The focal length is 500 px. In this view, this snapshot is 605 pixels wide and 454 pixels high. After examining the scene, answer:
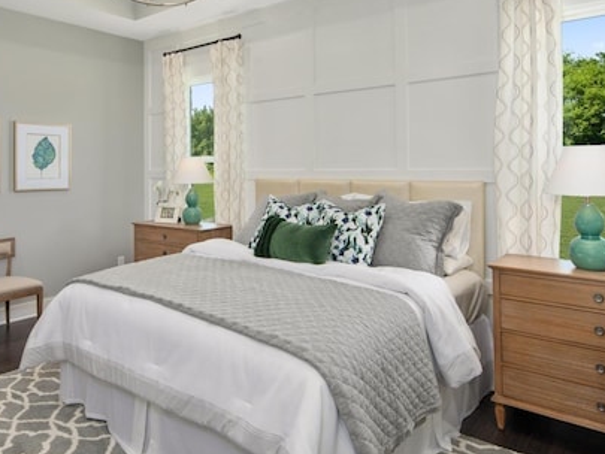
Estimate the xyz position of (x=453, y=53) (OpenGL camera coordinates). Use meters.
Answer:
(0.97, 1.14, -3.38)

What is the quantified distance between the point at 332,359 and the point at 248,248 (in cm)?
167

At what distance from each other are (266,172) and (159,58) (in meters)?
1.94

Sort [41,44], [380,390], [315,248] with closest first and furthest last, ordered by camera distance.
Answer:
[380,390], [315,248], [41,44]

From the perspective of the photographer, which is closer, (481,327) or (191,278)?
(191,278)

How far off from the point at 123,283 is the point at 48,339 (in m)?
0.51

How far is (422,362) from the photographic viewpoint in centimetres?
215

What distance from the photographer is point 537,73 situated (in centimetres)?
304

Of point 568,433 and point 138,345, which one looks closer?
point 138,345

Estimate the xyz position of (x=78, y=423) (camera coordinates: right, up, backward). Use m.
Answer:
(-1.15, -1.01, -2.51)

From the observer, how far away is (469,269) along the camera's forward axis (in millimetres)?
3311

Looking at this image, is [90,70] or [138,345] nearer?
[138,345]

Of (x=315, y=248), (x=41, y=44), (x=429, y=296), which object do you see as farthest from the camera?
(x=41, y=44)

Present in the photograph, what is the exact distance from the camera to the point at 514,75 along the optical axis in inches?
123

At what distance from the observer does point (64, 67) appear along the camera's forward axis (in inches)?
176

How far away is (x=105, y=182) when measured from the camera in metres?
4.94

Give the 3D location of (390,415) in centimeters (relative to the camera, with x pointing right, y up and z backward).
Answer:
(30, -66, -186)

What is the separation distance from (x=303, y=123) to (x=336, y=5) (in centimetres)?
93

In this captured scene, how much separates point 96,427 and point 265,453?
125 centimetres

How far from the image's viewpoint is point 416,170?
3.57 meters

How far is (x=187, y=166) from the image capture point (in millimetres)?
4347

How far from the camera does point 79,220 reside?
15.6 ft

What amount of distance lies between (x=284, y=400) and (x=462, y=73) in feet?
8.32
